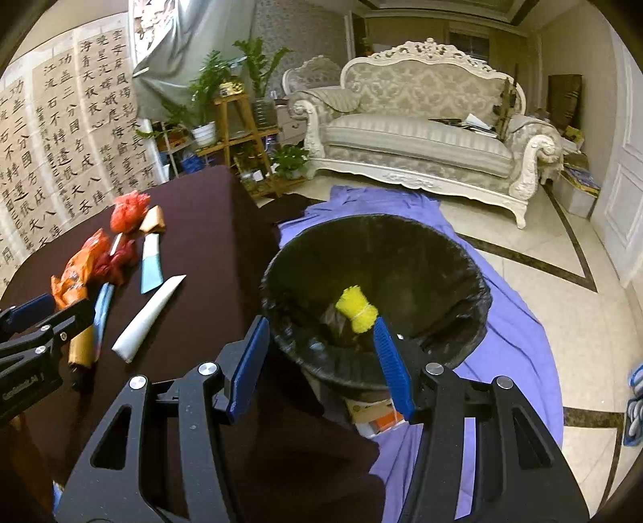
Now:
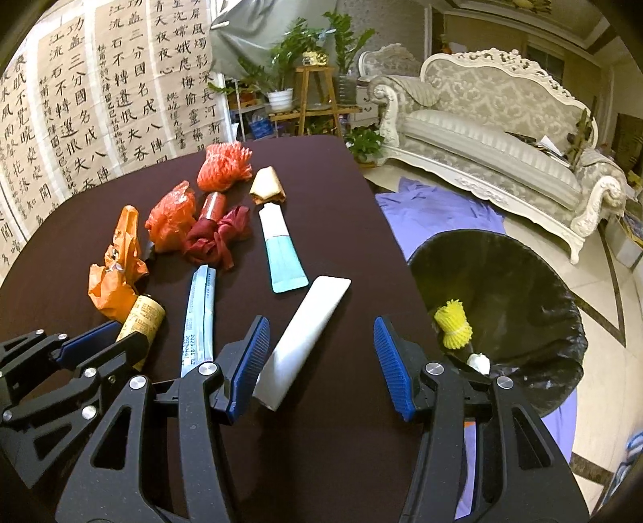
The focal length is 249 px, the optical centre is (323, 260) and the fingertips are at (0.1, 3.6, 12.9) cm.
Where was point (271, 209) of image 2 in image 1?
[151, 238]
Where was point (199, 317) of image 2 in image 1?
[100, 316]
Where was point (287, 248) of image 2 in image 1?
[155, 263]
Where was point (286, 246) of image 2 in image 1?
[154, 262]
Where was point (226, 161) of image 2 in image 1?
[127, 208]
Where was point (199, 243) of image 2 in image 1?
[100, 269]
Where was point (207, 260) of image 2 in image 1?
[107, 279]
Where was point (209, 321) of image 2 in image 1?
[103, 321]
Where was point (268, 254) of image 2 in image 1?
[142, 270]
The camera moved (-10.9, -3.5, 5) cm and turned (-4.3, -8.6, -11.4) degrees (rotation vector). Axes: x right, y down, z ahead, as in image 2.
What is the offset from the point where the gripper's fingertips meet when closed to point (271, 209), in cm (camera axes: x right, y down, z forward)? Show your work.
Same point in image 1: (151, 238)
Lens distortion: too large to triangulate
Depth by eye: about 21.2 cm
Right of the camera: about -4.6 cm
Down from the camera: about -4.5 cm
From the fingertips = (right, down, depth) - fingertips = (-4.6, -4.5, 21.2) - (0.1, 3.6, 12.9) = (-4.7, -8.1, 8.3) cm
Between the fingers? no
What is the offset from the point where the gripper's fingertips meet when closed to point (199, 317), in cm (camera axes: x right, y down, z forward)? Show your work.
Same point in image 1: (100, 316)
Lens distortion: noticeable, but triangulation still works here
Corrected for the turn = (100, 316) rotated by (4.3, 8.6, 11.4) degrees = (157, 255)
Shift in y = 255 - 317 = -62 px
Pixels from centre = 255 - 260 = -5 px
Depth = (focal length * move down - pixels from centre * move ahead) / shift = (249 * (-3.5) - (-5) * 5) / (-62) = (-871.5 - (-25)) / (-62) = -846.5 / (-62) = 13.7 cm
Right of the camera: about -7.6 cm
Down from the camera: about 3.5 cm
From the fingertips = (right, down, depth) - fingertips = (-7.6, 3.5, 13.7) - (0.1, 3.6, 12.9) = (-7.7, -0.1, 0.8) cm
Between the fingers? no
